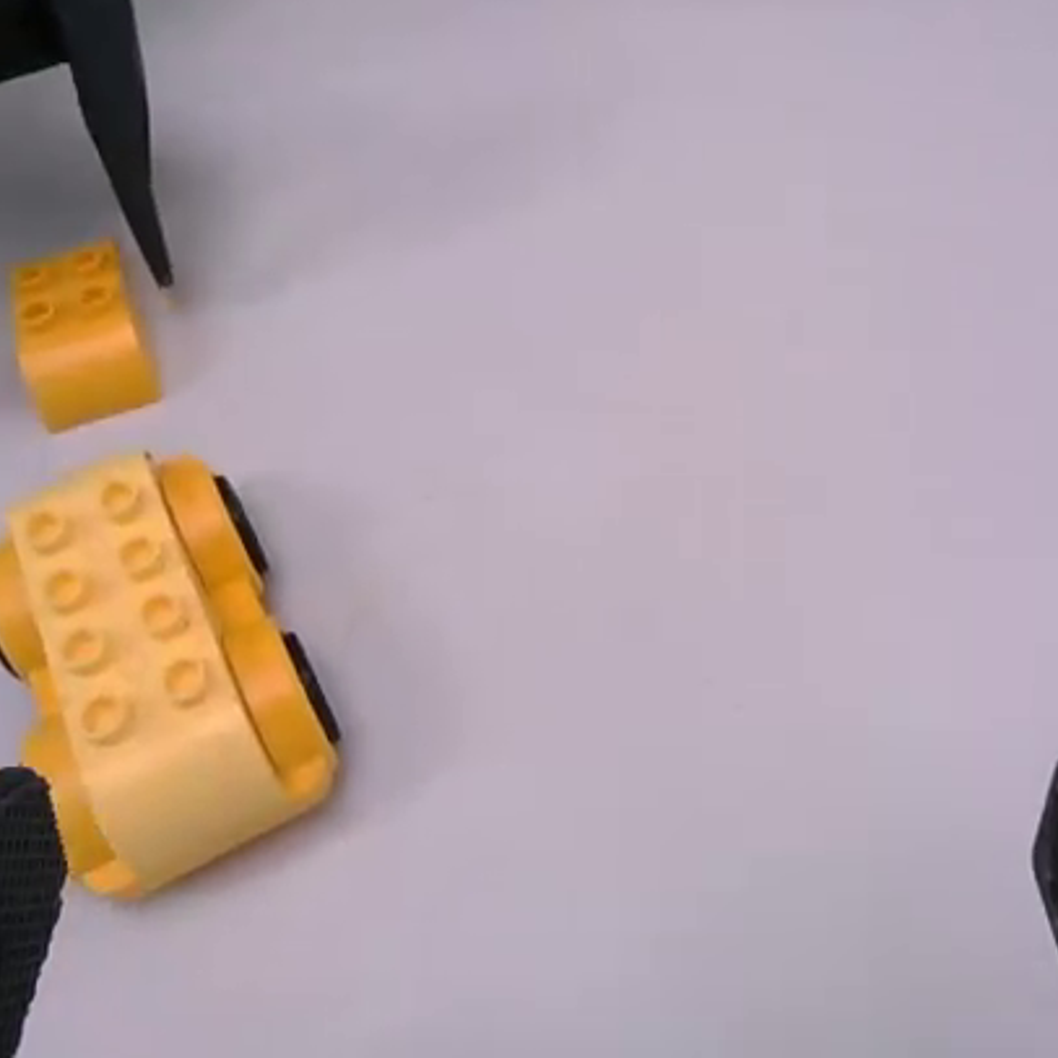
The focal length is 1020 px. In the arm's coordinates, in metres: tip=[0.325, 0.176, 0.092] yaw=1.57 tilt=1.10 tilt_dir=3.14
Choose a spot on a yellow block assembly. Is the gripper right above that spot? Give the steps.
Yellow block assembly: at (185, 731)
Where the gripper would land: (551, 1025)
Error right in the image ≈ -0.069 m
Error up in the image ≈ 0.045 m
Image right, in the arm's axes = (cos(yaw), sin(yaw)) = (cos(1.57), sin(1.57)) = (0.001, 1.000)
Image up, in the arm's axes = (-sin(yaw), cos(yaw)) = (-1.000, 0.001)
Move = error right × image right + error up × image up = -0.069 × (0.001, 1.000) + 0.045 × (-1.000, 0.001) = (-0.045, -0.069) m
Target = tip + move = (0.325, 0.176) + (-0.045, -0.069) = (0.280, 0.107) m
Distance to move = √((-0.045)² + (-0.069)²) = 0.082 m
Lined up (within 0.02 m)? 0.082 ≥ 0.02, so no
